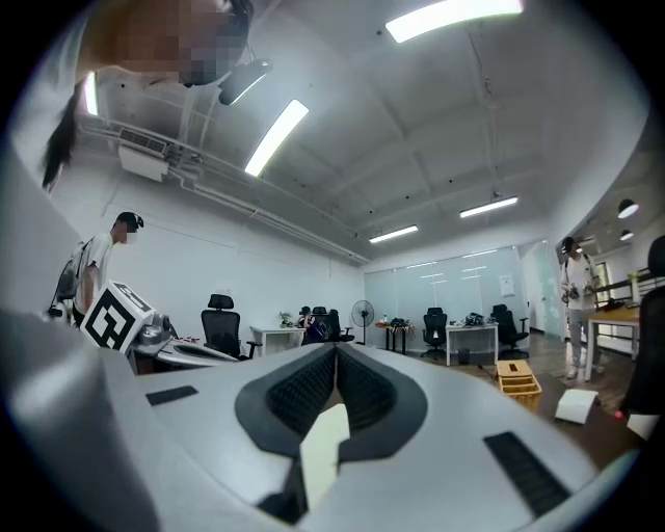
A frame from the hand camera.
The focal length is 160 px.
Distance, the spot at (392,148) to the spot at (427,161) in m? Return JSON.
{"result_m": 0.81}

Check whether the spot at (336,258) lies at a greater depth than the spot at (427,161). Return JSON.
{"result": true}

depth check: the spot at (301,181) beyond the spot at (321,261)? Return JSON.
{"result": false}

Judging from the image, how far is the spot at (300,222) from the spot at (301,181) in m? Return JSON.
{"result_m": 0.95}

